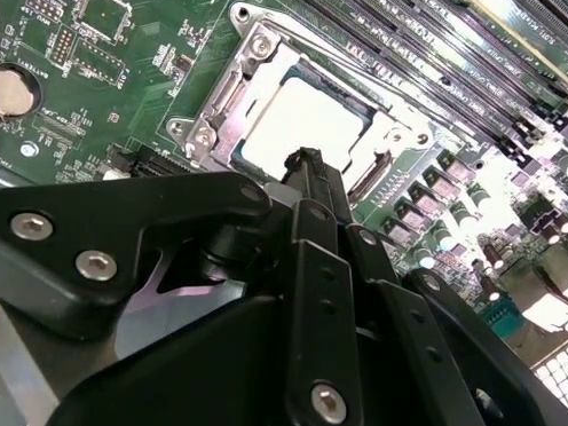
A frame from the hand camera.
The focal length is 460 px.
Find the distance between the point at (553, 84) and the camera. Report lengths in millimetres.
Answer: 188 millimetres.
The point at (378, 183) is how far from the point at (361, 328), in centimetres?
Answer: 12.3 centimetres.
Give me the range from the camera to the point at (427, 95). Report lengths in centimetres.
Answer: 19.3 centimetres.
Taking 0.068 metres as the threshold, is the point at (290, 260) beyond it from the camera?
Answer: Yep.
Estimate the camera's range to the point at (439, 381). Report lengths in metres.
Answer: 0.079 metres.
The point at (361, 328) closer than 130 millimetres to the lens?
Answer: Yep.
